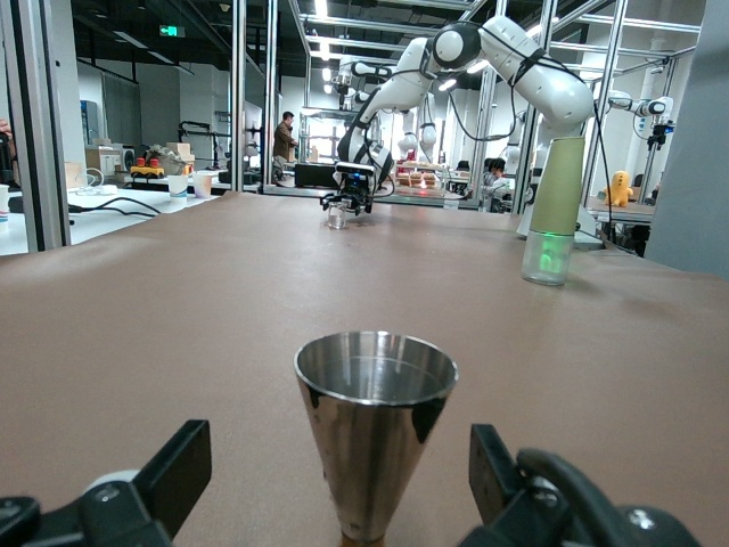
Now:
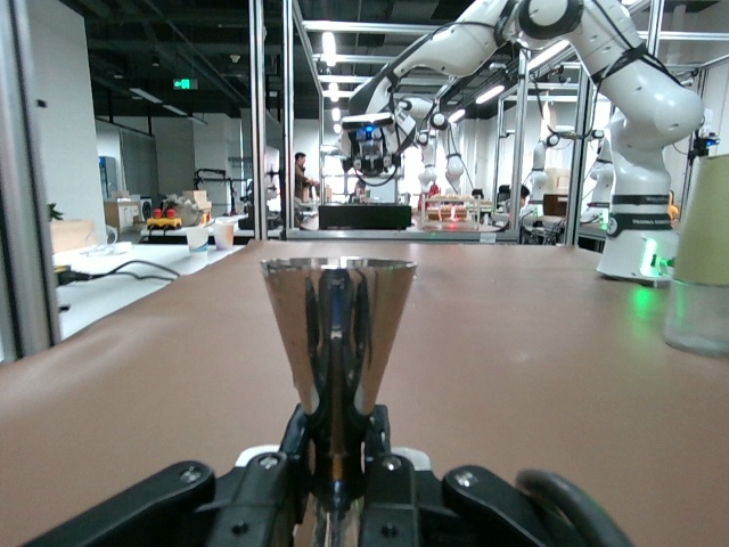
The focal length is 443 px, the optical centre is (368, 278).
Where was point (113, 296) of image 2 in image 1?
[102, 225]
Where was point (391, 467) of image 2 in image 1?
on the gripper
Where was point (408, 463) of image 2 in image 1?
on the gripper
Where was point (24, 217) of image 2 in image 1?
[47, 148]
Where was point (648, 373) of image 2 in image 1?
[491, 290]
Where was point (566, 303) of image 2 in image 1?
[472, 251]
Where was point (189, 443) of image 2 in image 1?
[162, 300]
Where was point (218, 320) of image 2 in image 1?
[189, 243]
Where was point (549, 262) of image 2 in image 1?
[487, 225]
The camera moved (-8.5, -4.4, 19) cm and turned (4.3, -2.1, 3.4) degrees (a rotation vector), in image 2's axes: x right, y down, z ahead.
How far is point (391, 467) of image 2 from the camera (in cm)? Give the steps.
Same point in image 1: it moves with the camera, so can't triangulate
Depth ≈ 11.7 cm
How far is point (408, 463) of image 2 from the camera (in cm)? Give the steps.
Same point in image 1: it moves with the camera, so can't triangulate
Depth ≈ 12.0 cm
